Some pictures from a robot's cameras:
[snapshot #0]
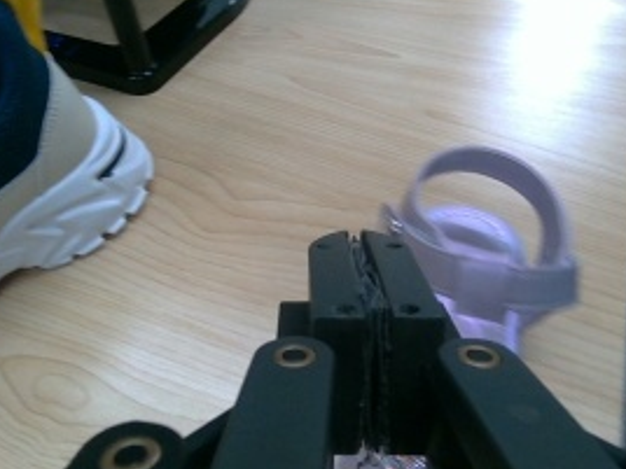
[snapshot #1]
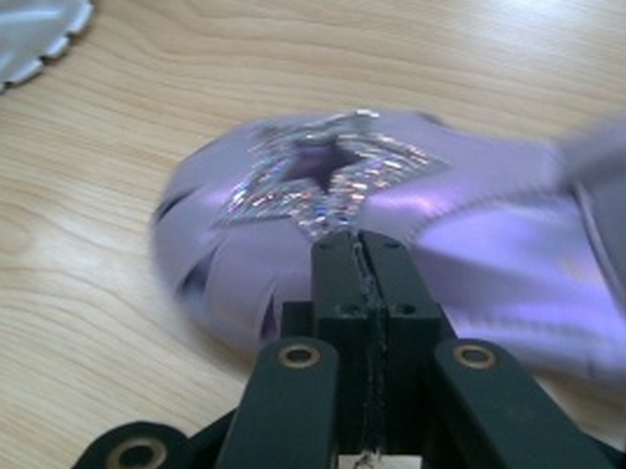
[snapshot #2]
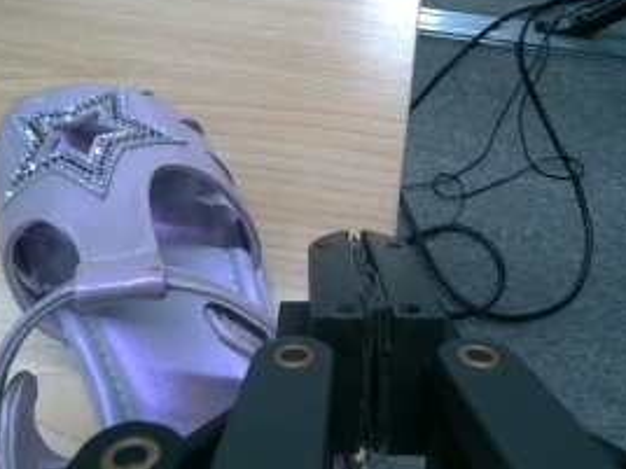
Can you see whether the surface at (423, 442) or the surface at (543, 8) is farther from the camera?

surface at (543, 8)

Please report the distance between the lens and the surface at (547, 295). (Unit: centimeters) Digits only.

86.2

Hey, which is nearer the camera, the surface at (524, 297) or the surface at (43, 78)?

surface at (43, 78)

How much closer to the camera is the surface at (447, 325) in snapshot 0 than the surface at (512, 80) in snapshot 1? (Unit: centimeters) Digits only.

11.5

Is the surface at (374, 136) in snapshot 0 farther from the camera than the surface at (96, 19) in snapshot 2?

Yes.

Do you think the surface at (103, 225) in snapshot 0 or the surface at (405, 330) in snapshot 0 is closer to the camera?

surface at (405, 330) in snapshot 0

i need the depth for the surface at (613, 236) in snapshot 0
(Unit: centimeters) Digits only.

24.2

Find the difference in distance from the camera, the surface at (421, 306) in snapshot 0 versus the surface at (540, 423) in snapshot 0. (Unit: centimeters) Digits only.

2.3

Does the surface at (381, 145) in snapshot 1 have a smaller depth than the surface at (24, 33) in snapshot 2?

Yes.

